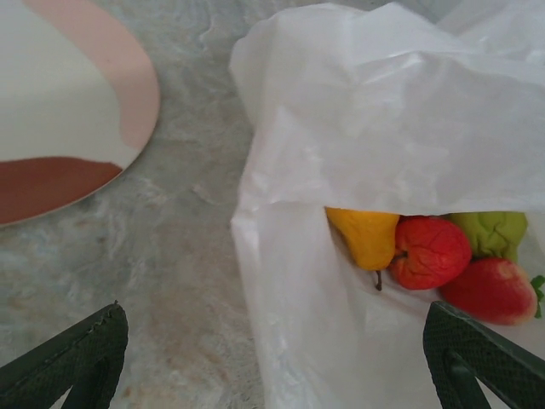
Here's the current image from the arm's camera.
Suppose the green fruit @ 490,232 stays put and the yellow pear is blown away from it. Would the yellow pear drift to the right in the photo?
a: yes
b: no
b: no
Which of the image's two halves, right or left, should you print if you want the green fruit @ 490,232 in the print?
a: left
b: right
b: right
